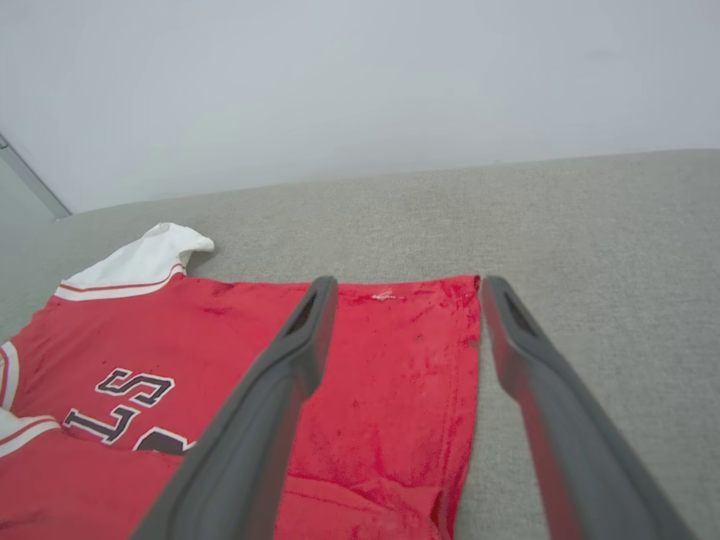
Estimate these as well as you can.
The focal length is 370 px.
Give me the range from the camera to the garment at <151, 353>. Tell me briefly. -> I'd estimate 0.320 meters.
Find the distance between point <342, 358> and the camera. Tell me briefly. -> Depth: 0.264 meters.
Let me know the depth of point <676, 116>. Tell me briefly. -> About 0.480 meters from the camera.
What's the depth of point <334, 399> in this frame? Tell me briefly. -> Around 0.243 meters.
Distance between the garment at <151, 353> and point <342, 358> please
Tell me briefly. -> 0.167 meters
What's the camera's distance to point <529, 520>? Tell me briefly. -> The depth is 0.172 meters.
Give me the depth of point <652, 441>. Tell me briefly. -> I'd estimate 0.176 meters.
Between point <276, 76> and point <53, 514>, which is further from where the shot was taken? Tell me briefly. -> Looks like point <276, 76>.
